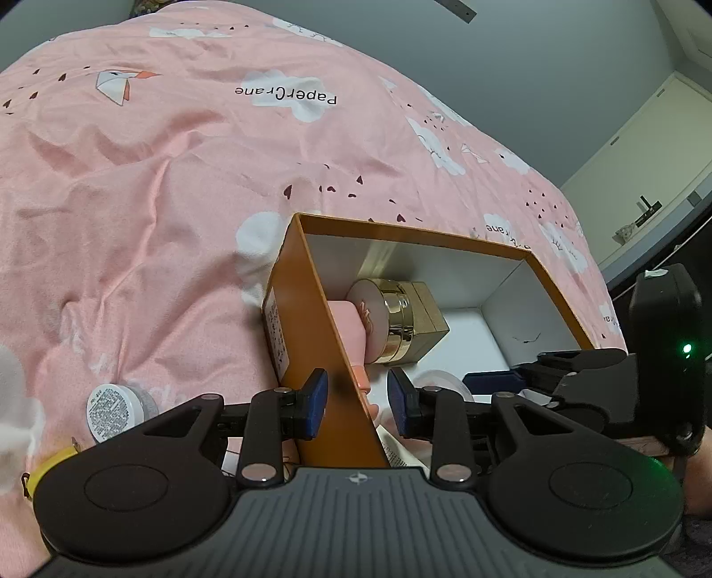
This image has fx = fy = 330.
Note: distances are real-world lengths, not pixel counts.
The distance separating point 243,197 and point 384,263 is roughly 5.5 inches.
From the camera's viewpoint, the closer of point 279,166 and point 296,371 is point 296,371.
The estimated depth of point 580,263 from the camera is 34.0 inches.
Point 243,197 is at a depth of 10.7 inches.
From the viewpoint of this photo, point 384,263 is 11.6 inches away.
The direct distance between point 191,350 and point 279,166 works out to 7.9 inches.
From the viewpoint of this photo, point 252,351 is 9.4 inches away.
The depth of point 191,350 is 8.4 inches.
